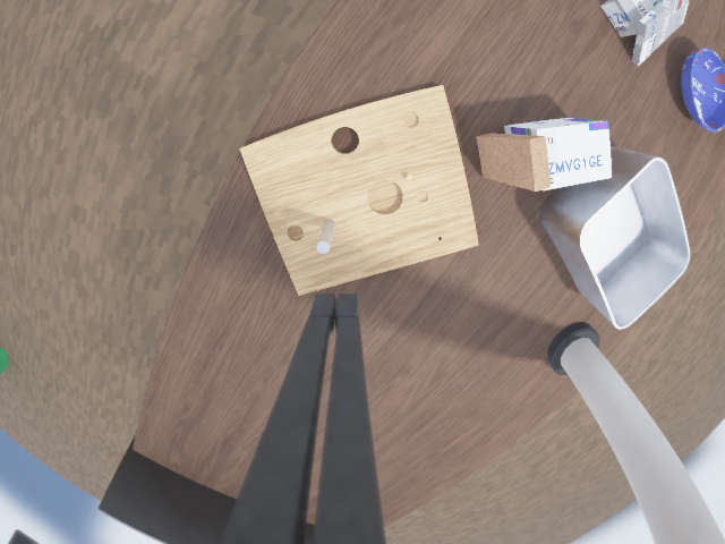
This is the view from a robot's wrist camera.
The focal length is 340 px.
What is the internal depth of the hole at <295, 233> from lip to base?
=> 0.3 in.
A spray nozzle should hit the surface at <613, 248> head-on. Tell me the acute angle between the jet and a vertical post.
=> 0 degrees.
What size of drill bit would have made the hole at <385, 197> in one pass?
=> 1.5 in.
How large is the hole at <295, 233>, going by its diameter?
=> 0.7 in.
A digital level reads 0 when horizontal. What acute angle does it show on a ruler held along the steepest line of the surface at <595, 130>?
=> 0 degrees.
